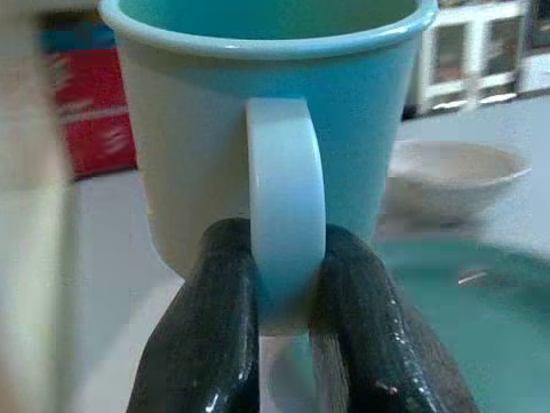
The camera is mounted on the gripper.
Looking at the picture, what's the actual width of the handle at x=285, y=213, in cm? Approx. 1.3 cm
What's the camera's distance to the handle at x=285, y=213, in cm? Approx. 7.9 cm
